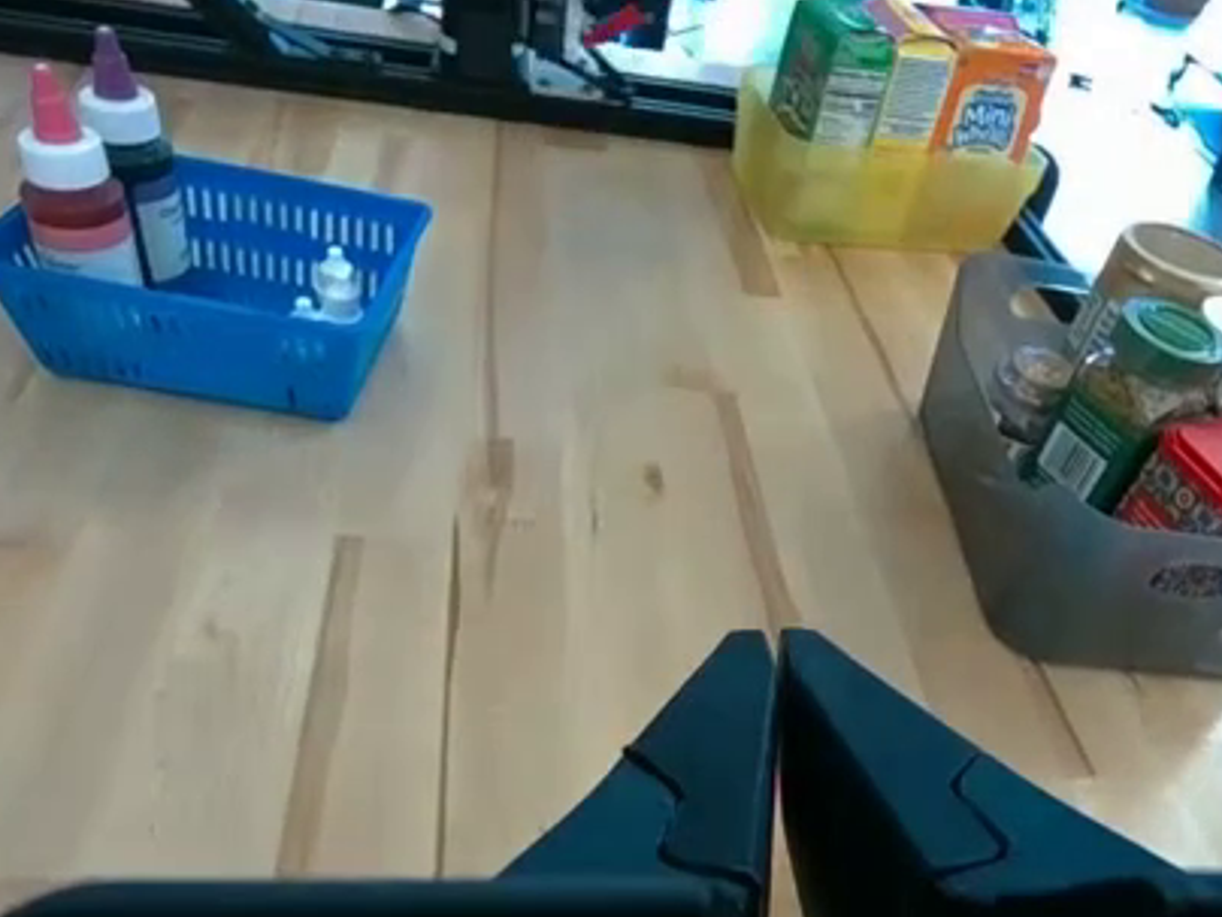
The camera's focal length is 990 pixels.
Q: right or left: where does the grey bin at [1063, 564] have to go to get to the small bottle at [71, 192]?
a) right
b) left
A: b)
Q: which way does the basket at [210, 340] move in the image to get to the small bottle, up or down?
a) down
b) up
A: b)
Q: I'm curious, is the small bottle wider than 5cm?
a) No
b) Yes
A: a)
